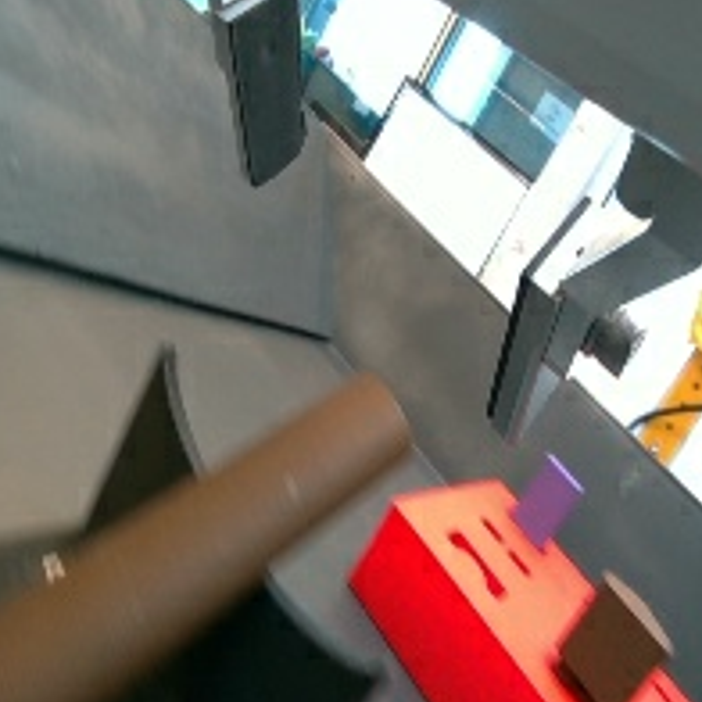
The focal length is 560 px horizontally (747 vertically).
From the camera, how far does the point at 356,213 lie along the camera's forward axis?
26.86 inches

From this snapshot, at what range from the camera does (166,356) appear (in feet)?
0.685

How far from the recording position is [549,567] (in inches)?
16.99

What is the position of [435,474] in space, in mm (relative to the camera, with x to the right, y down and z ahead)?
(88, 97, 580)

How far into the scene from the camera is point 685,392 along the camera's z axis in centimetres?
56.6

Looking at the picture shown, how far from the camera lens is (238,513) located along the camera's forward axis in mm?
167

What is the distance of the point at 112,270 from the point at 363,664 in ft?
0.998

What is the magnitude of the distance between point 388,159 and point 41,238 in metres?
1.969

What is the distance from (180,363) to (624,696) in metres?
0.306

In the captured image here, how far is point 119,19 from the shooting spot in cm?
42.4

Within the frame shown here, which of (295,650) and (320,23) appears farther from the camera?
(320,23)

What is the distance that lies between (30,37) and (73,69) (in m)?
0.030

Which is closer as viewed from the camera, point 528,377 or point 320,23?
point 528,377

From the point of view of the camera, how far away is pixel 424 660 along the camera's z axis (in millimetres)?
306

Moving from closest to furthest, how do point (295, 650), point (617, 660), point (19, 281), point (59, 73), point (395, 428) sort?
1. point (295, 650)
2. point (395, 428)
3. point (617, 660)
4. point (19, 281)
5. point (59, 73)

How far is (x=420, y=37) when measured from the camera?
307.2cm

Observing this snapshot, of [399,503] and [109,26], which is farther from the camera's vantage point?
[109,26]

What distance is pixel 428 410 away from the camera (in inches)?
23.79

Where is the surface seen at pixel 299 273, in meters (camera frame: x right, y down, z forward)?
(-0.056, -0.062, 0.609)

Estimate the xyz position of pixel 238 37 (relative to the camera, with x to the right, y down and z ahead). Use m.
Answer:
(-0.028, -0.058, 0.139)

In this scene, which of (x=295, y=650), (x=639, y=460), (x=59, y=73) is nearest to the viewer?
(x=295, y=650)

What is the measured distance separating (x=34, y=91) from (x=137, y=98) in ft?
0.288

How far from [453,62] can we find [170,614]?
10.844ft
